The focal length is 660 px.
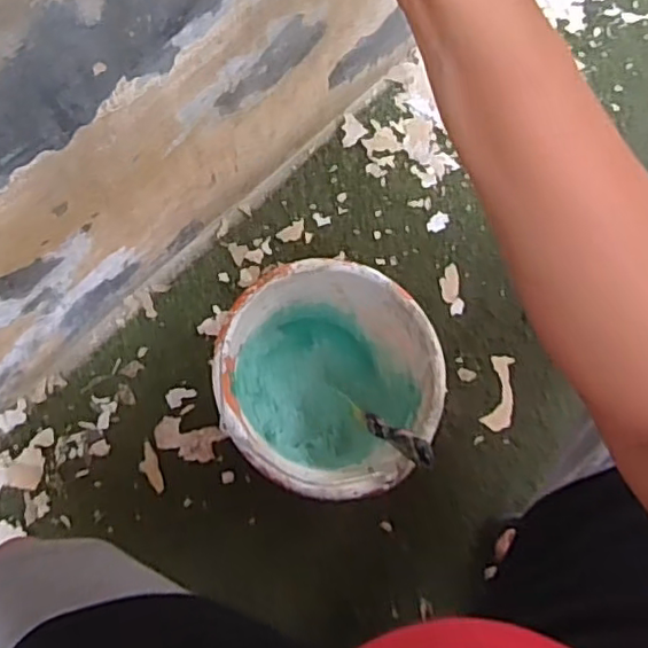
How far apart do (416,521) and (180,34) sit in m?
0.676

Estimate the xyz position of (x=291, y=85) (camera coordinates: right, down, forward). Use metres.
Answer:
(-0.038, -0.286, 0.747)

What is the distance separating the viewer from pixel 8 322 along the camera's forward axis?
0.665m

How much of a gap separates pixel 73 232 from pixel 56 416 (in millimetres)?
351

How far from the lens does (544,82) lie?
10.81 inches

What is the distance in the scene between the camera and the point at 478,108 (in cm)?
29.2

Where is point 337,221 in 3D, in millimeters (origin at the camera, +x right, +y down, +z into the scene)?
(16, -155, 962)

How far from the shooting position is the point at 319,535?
90.3 cm

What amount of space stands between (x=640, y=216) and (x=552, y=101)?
71 mm

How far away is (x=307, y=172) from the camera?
3.168 ft

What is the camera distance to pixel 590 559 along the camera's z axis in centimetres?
63.6

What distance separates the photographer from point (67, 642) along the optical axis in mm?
599

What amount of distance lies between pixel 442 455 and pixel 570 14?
0.744m

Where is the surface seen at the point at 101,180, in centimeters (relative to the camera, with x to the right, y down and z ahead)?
(-20.5, -13.3, 57.6)

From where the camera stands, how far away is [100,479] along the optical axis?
0.874 metres

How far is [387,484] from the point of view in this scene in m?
0.753

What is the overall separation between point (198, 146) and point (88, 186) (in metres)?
0.154
